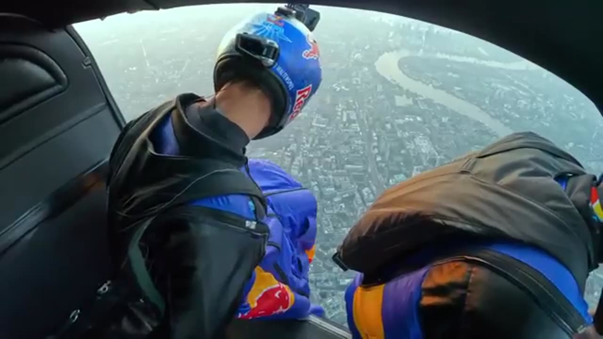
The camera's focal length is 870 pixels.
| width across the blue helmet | 0.24 m |
